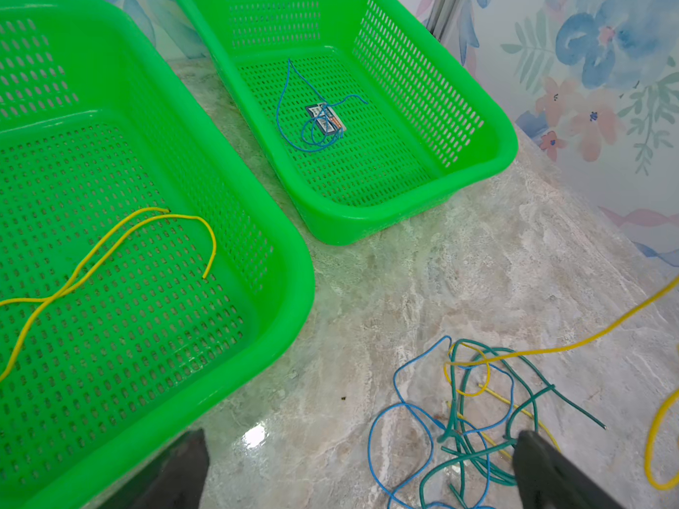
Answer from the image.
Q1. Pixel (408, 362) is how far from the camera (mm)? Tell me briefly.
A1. 299 millimetres from the camera.

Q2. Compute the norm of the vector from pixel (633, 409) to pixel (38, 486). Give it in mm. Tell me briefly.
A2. roughly 498 millimetres

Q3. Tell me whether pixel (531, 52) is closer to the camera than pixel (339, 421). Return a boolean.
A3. False

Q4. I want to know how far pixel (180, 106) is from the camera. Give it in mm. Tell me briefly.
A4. Maybe 275 millimetres.

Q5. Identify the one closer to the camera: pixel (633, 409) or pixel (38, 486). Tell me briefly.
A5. Pixel (38, 486) is the nearer one.

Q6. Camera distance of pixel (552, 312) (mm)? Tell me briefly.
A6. 352 millimetres, roughly.

